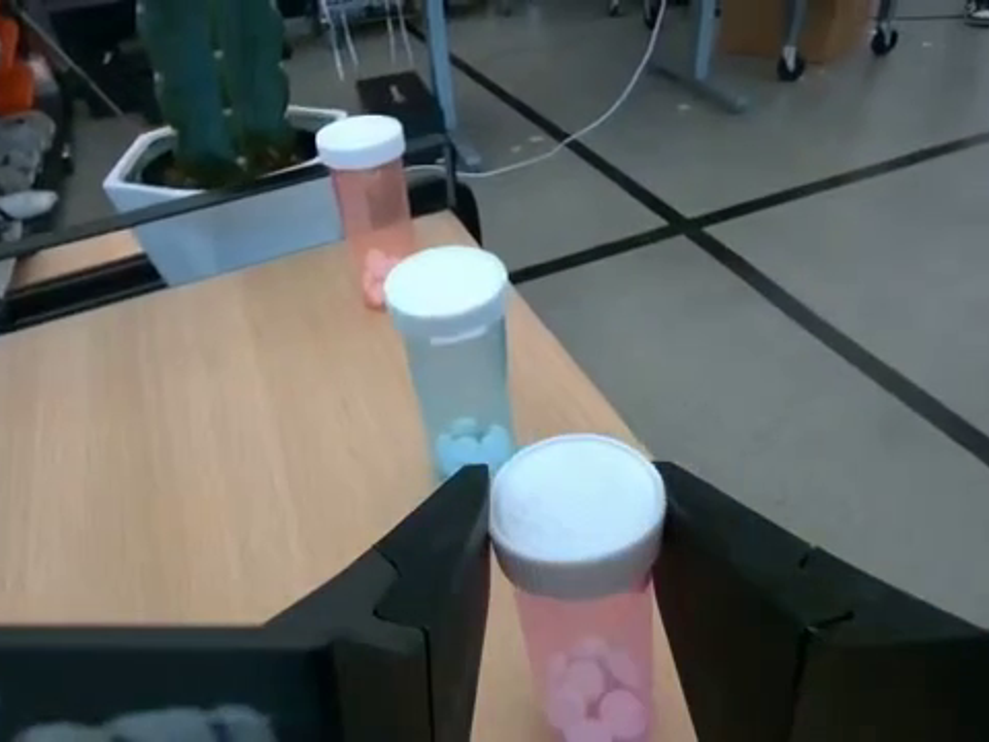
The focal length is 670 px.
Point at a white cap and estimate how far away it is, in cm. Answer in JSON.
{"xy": [575, 518], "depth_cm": 9.5}
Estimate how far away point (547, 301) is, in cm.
188.7
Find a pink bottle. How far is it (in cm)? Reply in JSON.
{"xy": [361, 143], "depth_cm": 20.3}
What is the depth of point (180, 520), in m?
0.177
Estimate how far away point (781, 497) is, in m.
1.342
